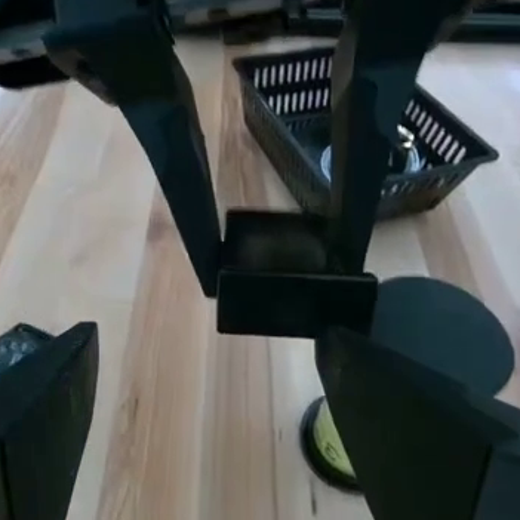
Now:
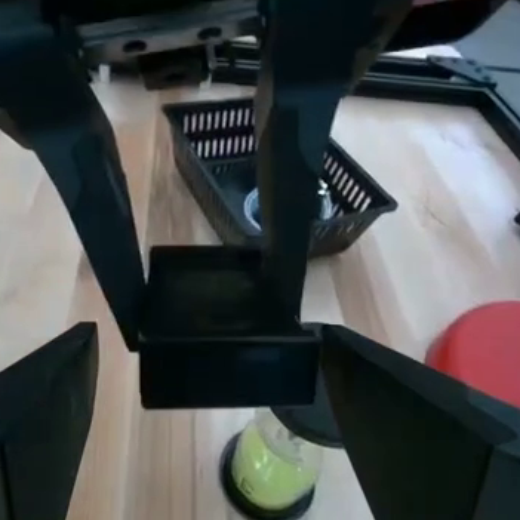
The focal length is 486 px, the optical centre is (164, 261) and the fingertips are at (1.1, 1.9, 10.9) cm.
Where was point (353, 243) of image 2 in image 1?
[443, 198]
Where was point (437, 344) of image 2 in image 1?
out of view
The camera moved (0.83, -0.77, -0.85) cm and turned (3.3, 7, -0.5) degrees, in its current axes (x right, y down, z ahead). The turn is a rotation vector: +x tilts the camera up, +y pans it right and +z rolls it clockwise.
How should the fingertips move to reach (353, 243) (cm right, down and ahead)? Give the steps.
In image 1: (443, 198)
Lens distortion: small, but the point shifts too little to triangulate reliably
Depth ≈ 34.2 cm
Right of the camera = (x - centre x) * depth / focal length = (353 - 164) * 34.2 / 486 = 13.3 cm
Down from the camera = (y - centre y) * depth / focal length = (243 - 261) * 34.2 / 486 = -1.3 cm
From the fingertips = (right, down, depth) - fingertips = (13.3, -1.3, 34.2) - (1.1, 1.9, 10.9) = (12.2, -3.2, 23.3) cm
Between the fingers? no
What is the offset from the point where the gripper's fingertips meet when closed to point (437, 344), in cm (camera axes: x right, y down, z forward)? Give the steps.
In image 1: out of view, so can't triangulate
Depth ≈ 28.9 cm
Right of the camera ≈ 16.4 cm
Down from the camera ≈ 5.0 cm
From the fingertips = (right, down, depth) - fingertips = (16.4, 5.0, 28.9) - (1.1, 1.9, 10.9) = (15.3, 3.1, 18.0) cm
Between the fingers? no
